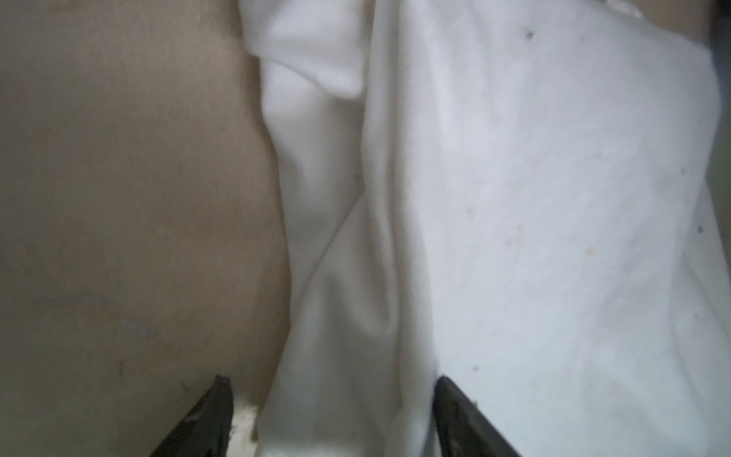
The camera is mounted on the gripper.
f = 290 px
The distance from the camera to the spot at pixel x=604, y=223 exceeds that to the spot at pixel x=59, y=61 by 2 inches.
A string stretched from the spot at pixel x=59, y=61 to the spot at pixel x=566, y=390 would measure 8 inches.
The scene depth at the spot at pixel x=566, y=390 is 5 inches.
The spot at pixel x=341, y=54 lies at roughly 3 inches from the camera.
In camera coordinates, the spot at pixel x=676, y=170 has a depth of 5 inches.
The camera sees the spot at pixel x=621, y=429 at a depth of 5 inches.
The depth of the spot at pixel x=513, y=451 is 3 inches.
